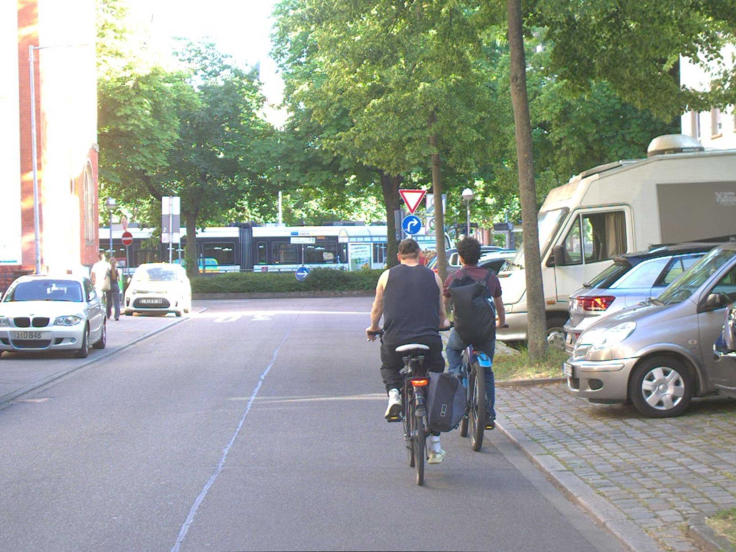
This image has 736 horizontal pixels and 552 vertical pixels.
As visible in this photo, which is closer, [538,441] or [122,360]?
[538,441]

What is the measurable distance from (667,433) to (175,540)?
6154 mm

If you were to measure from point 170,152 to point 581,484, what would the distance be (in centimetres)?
4835

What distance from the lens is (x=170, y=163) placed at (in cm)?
5795

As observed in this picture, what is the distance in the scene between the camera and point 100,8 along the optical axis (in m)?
51.3

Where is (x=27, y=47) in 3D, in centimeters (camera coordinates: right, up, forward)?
(-948, 633, 4375)

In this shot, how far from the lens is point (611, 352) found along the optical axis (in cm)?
1468

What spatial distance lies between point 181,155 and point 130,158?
6597 mm

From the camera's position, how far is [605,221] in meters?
23.5

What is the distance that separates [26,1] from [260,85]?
23.5m

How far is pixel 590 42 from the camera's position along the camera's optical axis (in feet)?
66.1

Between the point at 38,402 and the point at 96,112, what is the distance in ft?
107

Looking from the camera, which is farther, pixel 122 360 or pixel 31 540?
pixel 122 360

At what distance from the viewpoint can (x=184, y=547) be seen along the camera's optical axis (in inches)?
343

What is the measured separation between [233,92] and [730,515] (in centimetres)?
5616

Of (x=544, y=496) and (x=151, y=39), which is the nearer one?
(x=544, y=496)

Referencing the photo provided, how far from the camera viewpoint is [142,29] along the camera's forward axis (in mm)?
55957

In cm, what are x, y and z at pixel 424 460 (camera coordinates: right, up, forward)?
(41, -131, 1127)

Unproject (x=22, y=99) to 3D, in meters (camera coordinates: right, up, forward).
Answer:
(-9.60, 4.90, 43.74)

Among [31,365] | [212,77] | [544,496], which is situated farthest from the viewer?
[212,77]

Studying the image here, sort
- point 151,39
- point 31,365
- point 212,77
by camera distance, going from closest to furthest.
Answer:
point 31,365, point 151,39, point 212,77

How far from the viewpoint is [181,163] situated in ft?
192

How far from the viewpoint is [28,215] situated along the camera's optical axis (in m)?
43.8
